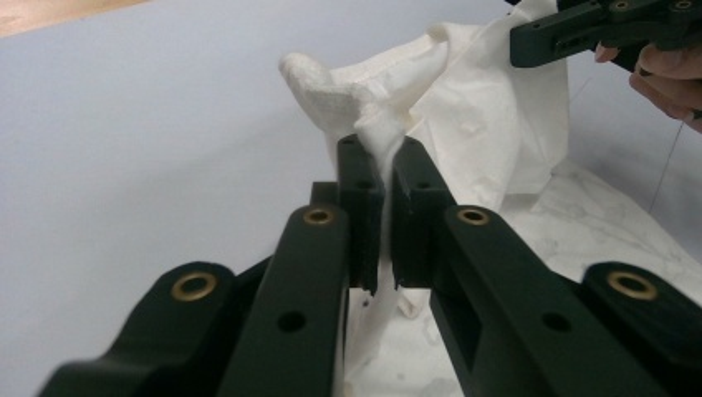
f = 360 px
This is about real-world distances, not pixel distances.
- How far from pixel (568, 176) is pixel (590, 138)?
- roughly 66 millimetres
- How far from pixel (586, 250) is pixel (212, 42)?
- roughly 297 millimetres
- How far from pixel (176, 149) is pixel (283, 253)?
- roughly 170 millimetres
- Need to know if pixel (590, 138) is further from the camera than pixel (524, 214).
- yes
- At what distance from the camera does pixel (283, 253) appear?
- roughly 68 millimetres
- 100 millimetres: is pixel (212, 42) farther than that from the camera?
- yes
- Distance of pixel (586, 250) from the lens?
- roughly 220 millimetres
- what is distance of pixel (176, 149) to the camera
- roughly 209 millimetres
